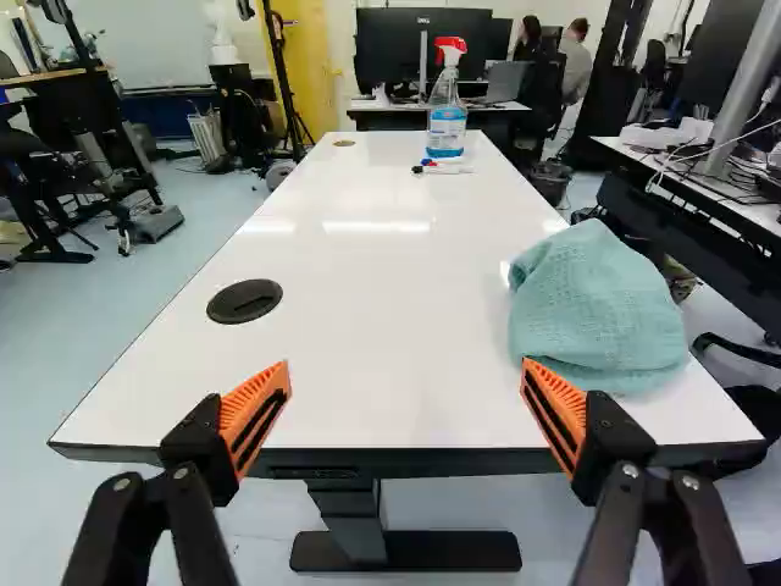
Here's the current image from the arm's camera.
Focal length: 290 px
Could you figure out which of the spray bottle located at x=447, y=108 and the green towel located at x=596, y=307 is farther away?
The spray bottle
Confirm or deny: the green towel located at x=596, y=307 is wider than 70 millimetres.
Yes
